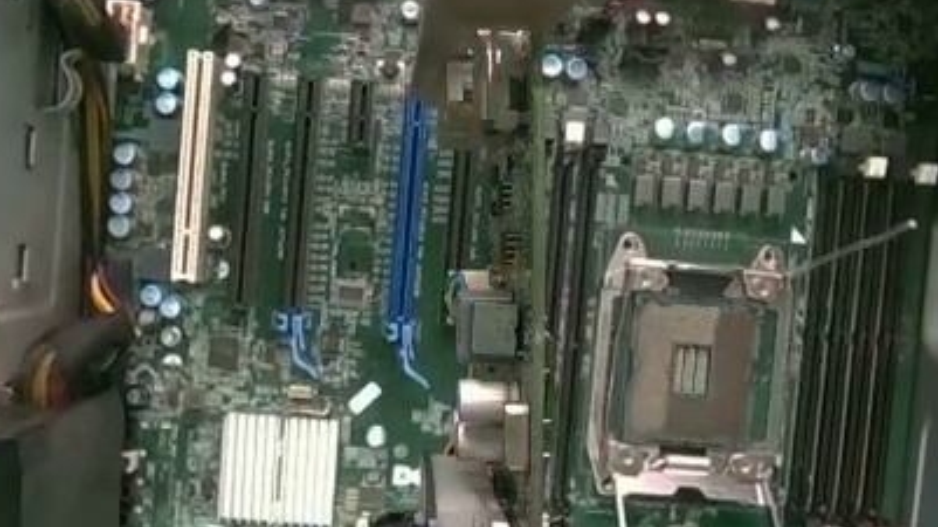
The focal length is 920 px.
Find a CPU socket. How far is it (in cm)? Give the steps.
Pixel: (691, 338)
Endpoints: (677, 493), (699, 265)
Size in pixels = √((699 − 677)² + (493 − 265)²) = 229 px
Real size ≈ 8.8 cm
Distance from the camera = focal length × real size / size in pixels = 920 × 8.8 / 229 = 35.4 cm
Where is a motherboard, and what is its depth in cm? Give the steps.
Pixel: (702, 197)
Endpoints: (136, 296), (917, 301)
Size in pixels = √((917 − 136)² + (301 − 296)²) = 781 px
Real size ≈ 30.4 cm
Distance from the camera = focal length × real size / size in pixels = 920 × 30.4 / 781 = 35.8 cm
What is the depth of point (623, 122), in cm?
35.7
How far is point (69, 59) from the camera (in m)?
0.306
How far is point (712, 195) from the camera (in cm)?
35.6
